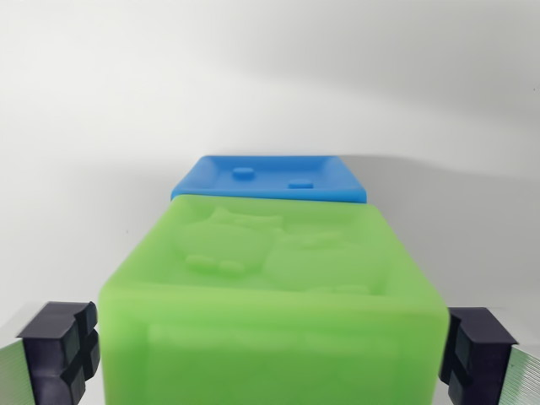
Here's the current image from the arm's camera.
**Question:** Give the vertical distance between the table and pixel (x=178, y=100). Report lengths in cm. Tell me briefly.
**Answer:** Measured up from the table, pixel (x=178, y=100) is at 0.0 cm.

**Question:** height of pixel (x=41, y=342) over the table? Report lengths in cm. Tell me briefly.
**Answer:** Relative to the table, the height of pixel (x=41, y=342) is 8.9 cm.

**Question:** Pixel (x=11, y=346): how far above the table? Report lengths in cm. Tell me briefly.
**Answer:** Pixel (x=11, y=346) is 9.2 cm above the table.

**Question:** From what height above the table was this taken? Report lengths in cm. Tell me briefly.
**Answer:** The camera is 16.5 cm above the table.

